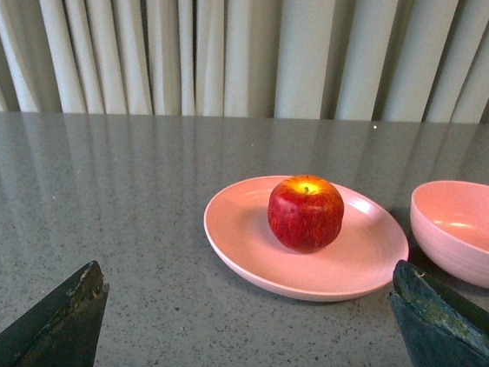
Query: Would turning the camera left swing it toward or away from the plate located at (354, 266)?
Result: away from
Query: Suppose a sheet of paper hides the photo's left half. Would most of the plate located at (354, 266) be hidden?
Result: no
